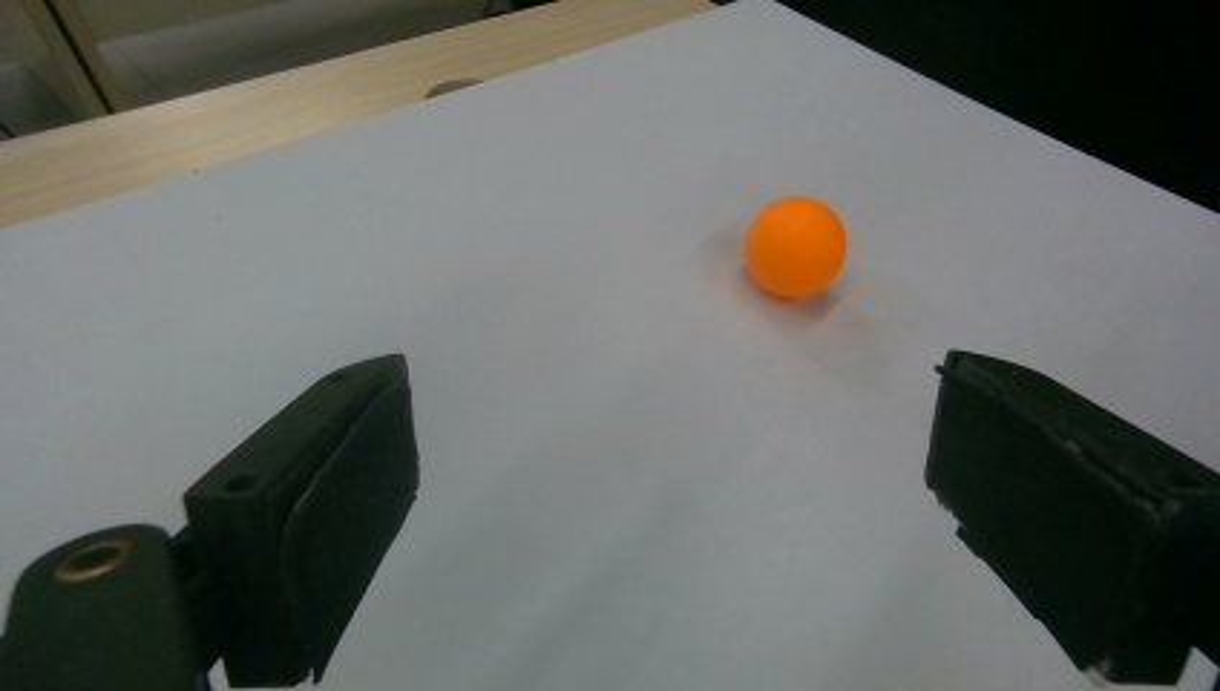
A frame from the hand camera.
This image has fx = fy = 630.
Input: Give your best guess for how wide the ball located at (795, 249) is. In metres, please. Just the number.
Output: 0.039
